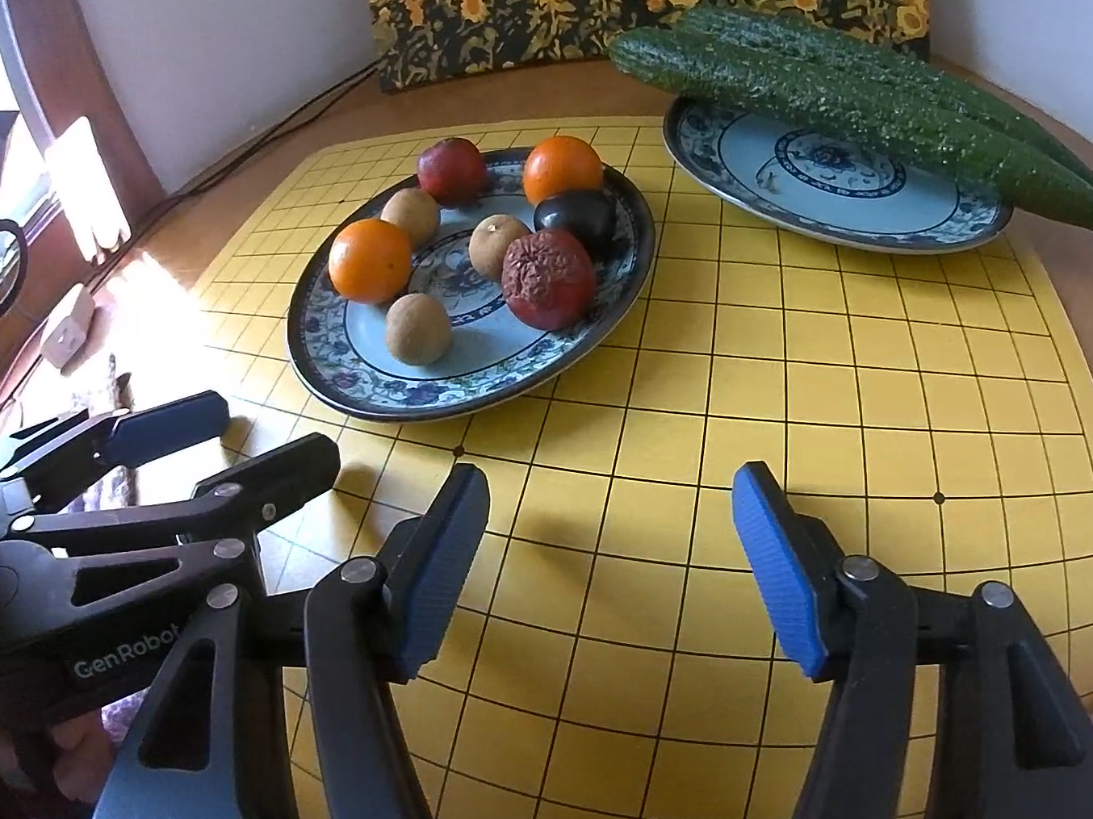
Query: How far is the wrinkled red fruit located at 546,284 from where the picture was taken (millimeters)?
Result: About 143 millimeters
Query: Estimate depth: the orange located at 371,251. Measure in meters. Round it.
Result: About 0.16 meters
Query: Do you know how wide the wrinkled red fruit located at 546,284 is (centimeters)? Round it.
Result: About 3 centimeters
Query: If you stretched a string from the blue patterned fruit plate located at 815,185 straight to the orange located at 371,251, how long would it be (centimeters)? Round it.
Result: About 19 centimeters
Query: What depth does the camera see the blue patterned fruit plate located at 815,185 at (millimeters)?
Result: About 201 millimeters
